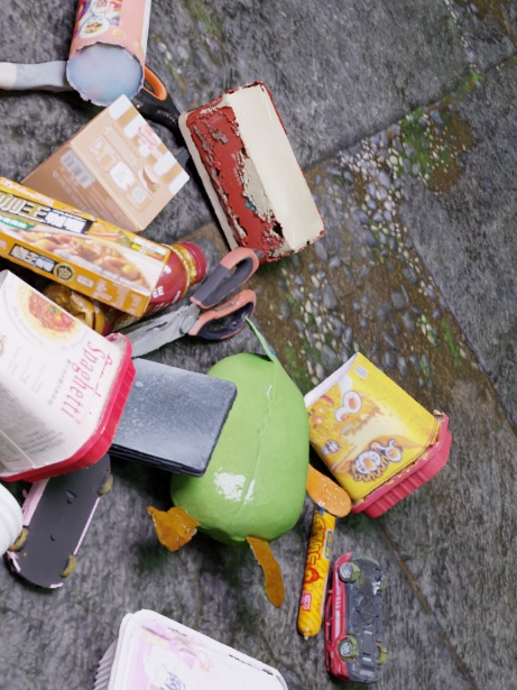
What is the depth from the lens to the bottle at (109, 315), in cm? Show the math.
Edge pixels: (59, 306), (208, 259)
True size across the line of sight ≈ 13.4 cm
Size in the image = √((208 − 59)² + (306 − 259)²) = 156 px
Focal length ≈ 1030 px
Distance from the camera = focal length × true size ÷ size in the image = 1030 × 13.4 ÷ 156 = 88.5 cm
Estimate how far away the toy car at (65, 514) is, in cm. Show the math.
Edge pixels: (105, 455), (45, 589)
True size across the line of sight ≈ 11.1 cm
Size in the image = √((105 − 45)² + (589 − 455)²) = 147 px
Distance from the camera = focal length × true size ÷ size in the image = 1030 × 11.1 ÷ 147 = 77.8 cm
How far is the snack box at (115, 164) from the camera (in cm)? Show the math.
Edge pixels: (28, 187), (130, 99)
True size across the line of sight ≈ 11.6 cm
Size in the image = √((130 − 28)² + (187 − 99)²) = 135 px
Distance from the camera = focal length × true size ÷ size in the image = 1030 × 11.6 ÷ 135 = 88.5 cm
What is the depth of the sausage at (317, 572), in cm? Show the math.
Edge pixels: (325, 510), (306, 638)
True size across the line of sight ≈ 12.2 cm
Size in the image = √((325 − 306)² + (638 − 510)²) = 129 px
Distance from the camera = focal length × true size ÷ size in the image = 1030 × 12.2 ÷ 129 = 97.4 cm
